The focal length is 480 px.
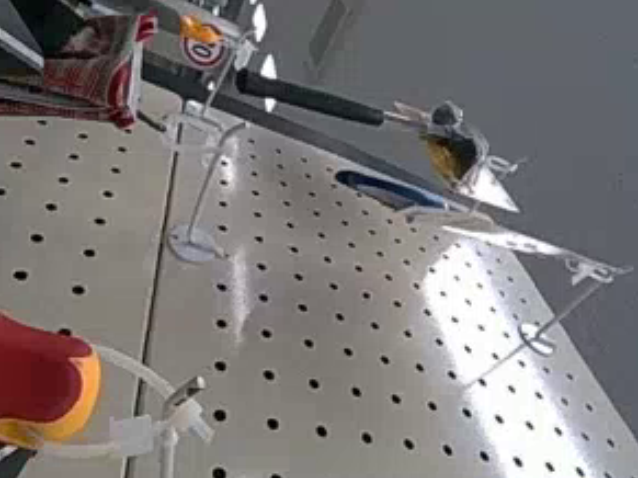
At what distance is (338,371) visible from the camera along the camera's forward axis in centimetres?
30.1

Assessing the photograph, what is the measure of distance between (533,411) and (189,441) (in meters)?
0.270

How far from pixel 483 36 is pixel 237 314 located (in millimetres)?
836

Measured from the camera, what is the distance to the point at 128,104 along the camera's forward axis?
20.1cm

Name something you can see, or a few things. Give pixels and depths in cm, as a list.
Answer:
- screwdriver (1,360): 10.5 cm

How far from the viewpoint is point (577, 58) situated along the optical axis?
0.895 metres

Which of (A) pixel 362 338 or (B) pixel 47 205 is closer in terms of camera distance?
(B) pixel 47 205

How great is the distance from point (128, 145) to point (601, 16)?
2.849 feet

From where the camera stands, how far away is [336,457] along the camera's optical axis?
0.833 feet

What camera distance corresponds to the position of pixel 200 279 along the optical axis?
29.8cm

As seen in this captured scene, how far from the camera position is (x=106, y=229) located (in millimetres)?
288

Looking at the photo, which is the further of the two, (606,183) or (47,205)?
(606,183)

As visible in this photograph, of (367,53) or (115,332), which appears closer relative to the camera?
(115,332)

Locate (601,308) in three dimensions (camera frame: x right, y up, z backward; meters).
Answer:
(0.573, -0.142, -1.031)

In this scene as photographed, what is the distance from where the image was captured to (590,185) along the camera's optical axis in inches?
37.62

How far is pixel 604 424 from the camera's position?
40.4 cm

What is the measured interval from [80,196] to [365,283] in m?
0.221

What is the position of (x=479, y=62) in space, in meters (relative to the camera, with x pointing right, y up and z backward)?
(0.299, 0.335, -0.937)
